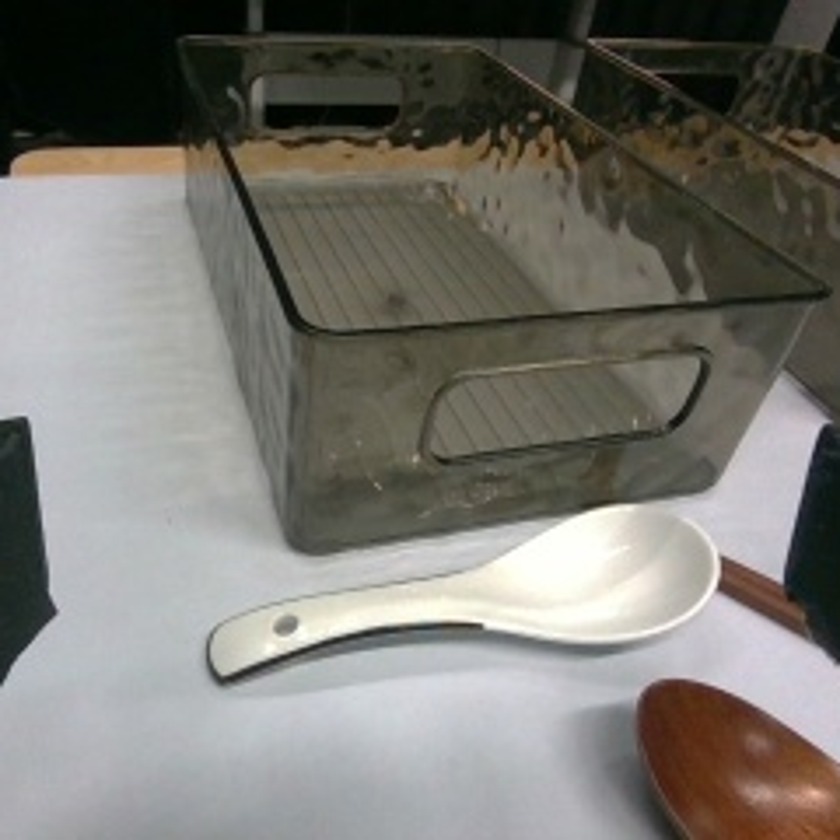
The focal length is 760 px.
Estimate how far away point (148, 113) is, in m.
1.58
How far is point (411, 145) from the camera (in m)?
0.42
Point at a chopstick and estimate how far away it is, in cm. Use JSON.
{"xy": [747, 586], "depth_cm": 21.9}
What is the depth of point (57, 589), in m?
0.20
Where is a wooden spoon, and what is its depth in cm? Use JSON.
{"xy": [747, 782], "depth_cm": 16.1}
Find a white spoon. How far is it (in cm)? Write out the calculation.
Location: (607, 579)
Edge pixels: (255, 609), (718, 564)
Apparent size = sqrt((718 - 255)^2 + (609 - 564)^2) = 465 px
True size: about 12.3 cm
Distance from the camera = focal length * true size / apparent size = 760 * 12.3 / 465 = 20.1 cm
